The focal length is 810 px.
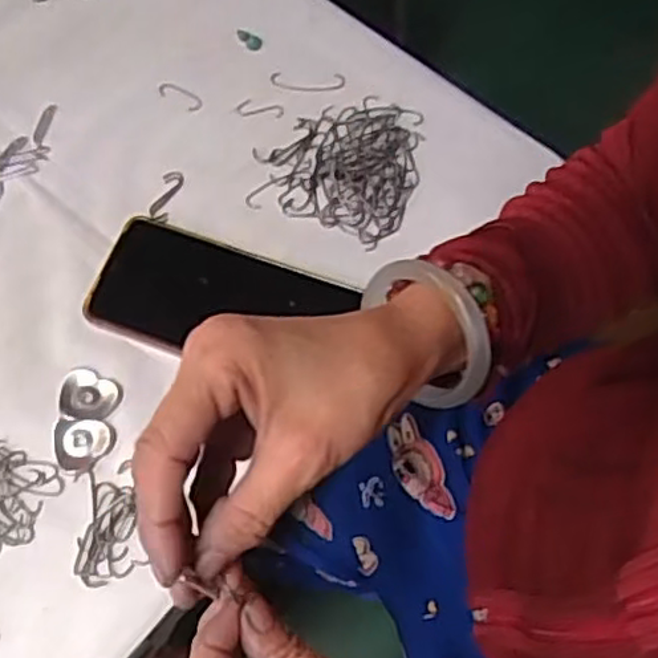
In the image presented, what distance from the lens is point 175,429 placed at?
0.252 meters

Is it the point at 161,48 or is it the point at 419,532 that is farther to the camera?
the point at 161,48

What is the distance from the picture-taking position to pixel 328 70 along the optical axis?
571 millimetres

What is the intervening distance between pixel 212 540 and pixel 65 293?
28.9cm

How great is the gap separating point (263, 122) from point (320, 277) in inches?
4.91

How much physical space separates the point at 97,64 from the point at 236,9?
0.351 ft

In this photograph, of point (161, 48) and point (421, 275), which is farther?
point (161, 48)

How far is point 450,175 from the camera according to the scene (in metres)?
0.545

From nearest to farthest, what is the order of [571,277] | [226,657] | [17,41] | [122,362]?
[226,657] → [571,277] → [122,362] → [17,41]

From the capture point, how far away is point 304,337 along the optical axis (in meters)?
0.274

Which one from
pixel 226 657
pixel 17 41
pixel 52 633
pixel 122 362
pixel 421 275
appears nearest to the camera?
pixel 226 657

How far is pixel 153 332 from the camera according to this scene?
49.5cm

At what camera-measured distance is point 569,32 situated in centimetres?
152.0

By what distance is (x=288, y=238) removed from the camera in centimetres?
52.1

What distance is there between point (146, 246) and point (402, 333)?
26.8 centimetres

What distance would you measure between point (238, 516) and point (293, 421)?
3.7 centimetres

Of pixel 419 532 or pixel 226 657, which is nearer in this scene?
pixel 226 657

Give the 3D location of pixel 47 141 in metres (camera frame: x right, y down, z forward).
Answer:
(-0.193, -0.128, 0.550)

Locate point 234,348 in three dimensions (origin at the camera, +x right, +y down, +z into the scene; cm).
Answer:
(-3.1, 0.6, 26.1)

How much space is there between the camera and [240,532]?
0.264 metres

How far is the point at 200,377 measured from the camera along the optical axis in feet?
0.841

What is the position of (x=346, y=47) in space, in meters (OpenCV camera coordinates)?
(0.012, -0.198, 0.581)

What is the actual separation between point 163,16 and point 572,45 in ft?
3.717
